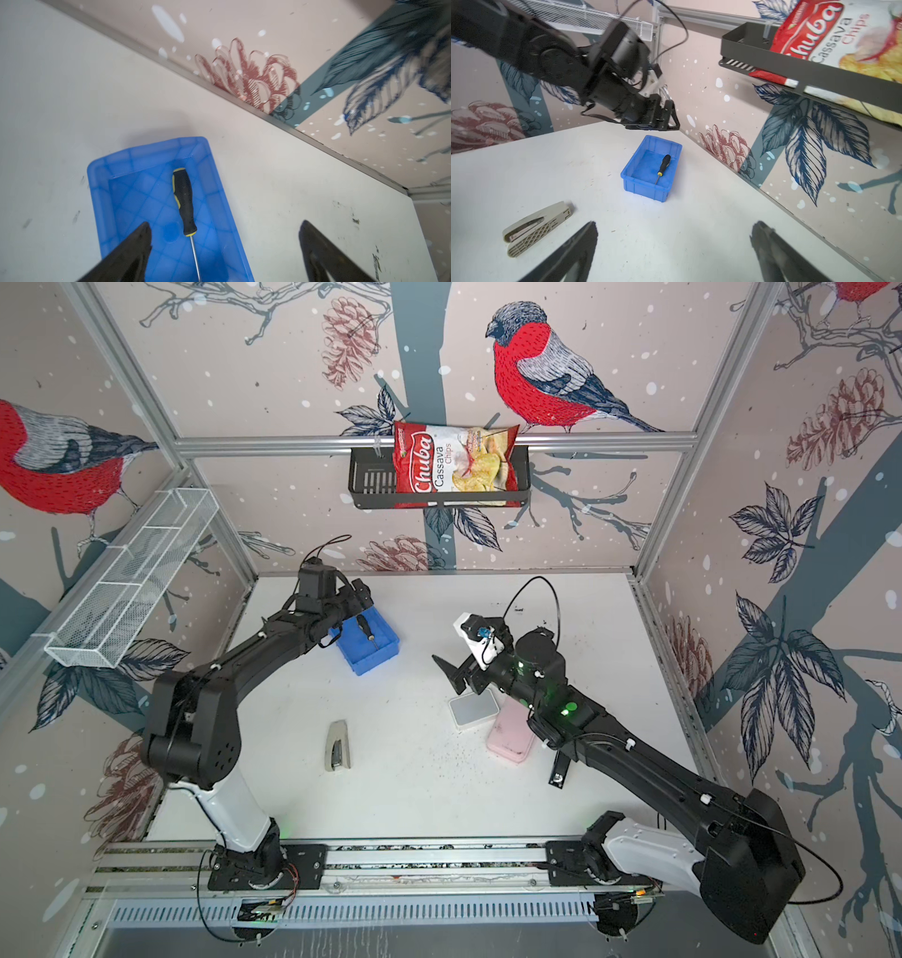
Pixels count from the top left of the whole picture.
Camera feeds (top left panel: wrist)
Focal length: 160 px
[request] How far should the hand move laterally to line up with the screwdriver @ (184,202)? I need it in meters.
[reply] left by 0.054m
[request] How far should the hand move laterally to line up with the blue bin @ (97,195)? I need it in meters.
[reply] left by 0.123m
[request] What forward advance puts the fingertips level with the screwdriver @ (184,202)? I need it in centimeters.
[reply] 9.1cm
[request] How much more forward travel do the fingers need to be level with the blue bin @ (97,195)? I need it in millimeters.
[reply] 50mm
